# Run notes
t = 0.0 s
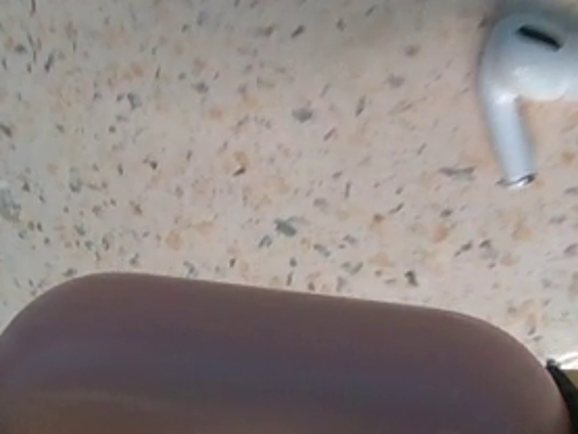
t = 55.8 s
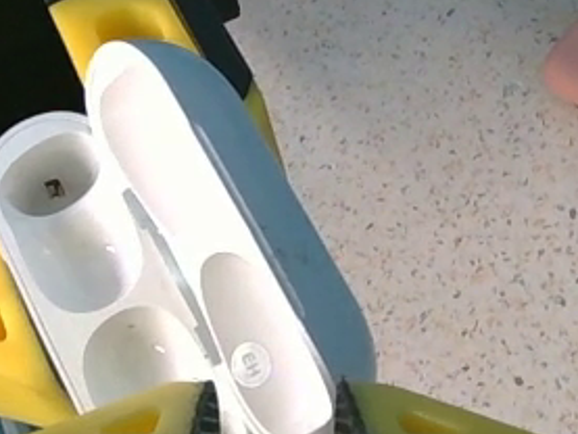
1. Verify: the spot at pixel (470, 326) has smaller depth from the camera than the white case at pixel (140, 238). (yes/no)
no
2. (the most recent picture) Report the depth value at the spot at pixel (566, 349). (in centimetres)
33.6 cm
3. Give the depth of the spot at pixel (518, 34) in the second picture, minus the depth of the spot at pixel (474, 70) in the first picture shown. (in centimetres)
24.4 cm
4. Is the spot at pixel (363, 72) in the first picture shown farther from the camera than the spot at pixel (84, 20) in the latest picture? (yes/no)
yes
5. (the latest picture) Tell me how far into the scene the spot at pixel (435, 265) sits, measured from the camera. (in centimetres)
38.1 cm
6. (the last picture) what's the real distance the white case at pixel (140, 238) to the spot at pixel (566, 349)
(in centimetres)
26.1 cm
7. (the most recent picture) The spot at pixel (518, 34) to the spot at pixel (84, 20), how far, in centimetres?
31.3 cm
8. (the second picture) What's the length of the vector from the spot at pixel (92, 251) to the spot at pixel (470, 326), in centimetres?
26.7 cm
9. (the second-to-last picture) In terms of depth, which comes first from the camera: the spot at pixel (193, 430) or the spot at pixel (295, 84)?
the spot at pixel (193, 430)
